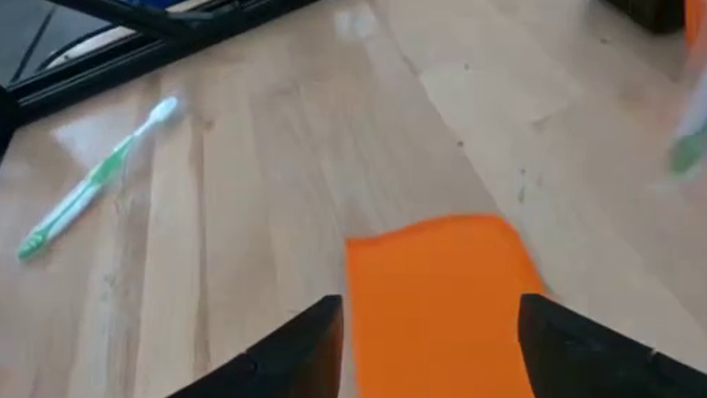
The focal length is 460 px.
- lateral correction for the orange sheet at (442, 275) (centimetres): right by 2
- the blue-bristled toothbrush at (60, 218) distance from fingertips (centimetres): 38
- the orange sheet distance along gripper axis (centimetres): 13
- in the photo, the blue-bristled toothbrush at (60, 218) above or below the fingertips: above
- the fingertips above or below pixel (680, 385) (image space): above
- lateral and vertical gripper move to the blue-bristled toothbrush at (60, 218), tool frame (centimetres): left by 28, down by 6
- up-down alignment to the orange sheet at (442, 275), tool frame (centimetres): down by 5
